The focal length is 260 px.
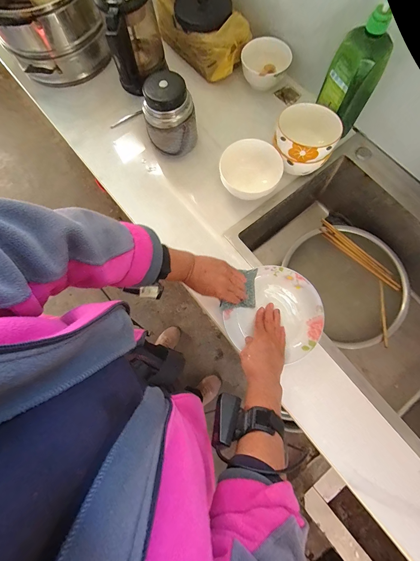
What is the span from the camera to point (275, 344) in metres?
0.48

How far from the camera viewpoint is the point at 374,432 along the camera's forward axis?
50.0cm

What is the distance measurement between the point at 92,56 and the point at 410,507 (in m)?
1.22

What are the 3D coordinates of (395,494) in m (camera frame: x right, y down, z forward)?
(0.334, 0.384, 0.475)

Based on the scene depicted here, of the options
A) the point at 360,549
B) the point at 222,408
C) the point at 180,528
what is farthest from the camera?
the point at 360,549

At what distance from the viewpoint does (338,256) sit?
0.98m

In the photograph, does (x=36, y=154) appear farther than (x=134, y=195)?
Yes

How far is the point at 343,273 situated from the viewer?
0.99 metres

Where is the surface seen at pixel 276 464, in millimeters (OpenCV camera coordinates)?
(83, 227, 328)

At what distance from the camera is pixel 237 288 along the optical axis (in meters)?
0.53

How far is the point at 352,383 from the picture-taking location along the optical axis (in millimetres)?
526

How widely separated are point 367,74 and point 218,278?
47.1cm

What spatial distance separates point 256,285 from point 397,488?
0.45 meters

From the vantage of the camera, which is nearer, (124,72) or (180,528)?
(180,528)

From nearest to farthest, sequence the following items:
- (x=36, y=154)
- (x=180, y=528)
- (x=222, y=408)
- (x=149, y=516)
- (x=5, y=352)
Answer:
(x=5, y=352) < (x=149, y=516) < (x=180, y=528) < (x=222, y=408) < (x=36, y=154)

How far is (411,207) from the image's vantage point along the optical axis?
0.62 metres

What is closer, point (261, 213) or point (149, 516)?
point (149, 516)

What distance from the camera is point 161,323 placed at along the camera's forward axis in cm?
129.6

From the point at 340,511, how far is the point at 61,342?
1.37 meters

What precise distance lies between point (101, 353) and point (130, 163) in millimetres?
576

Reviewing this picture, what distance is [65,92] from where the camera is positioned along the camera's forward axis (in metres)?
0.72

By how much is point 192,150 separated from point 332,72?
33.6 cm

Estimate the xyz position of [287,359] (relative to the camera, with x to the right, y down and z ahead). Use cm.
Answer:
(15.3, 15.6, 52.2)
